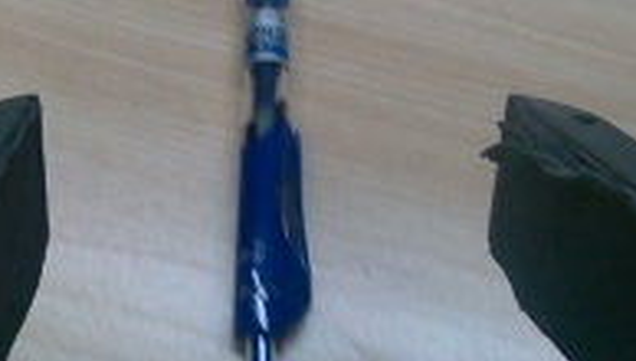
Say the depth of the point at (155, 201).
Along the camera's viewing axis, the point at (155, 201) is 6.5 in out.
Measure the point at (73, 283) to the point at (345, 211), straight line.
Straight-line distance, the point at (73, 283) to the point at (345, 211): 2.5 in.
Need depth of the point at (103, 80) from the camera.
The z-distance from the camera to the point at (103, 80) is 7.0 in.
